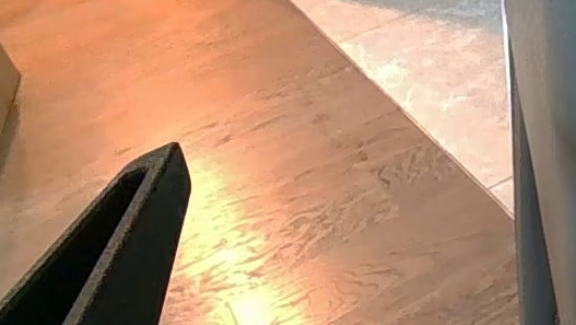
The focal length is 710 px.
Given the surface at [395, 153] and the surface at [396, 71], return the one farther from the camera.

Farther: the surface at [396, 71]

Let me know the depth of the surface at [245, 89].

Roughly 1.51 metres from the viewpoint.

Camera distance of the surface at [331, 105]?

Close to 1.39 metres.

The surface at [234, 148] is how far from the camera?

Roughly 1.36 metres.

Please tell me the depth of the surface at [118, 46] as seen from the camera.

Estimated at 1.77 metres.

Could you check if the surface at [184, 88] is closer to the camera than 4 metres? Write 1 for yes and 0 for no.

1

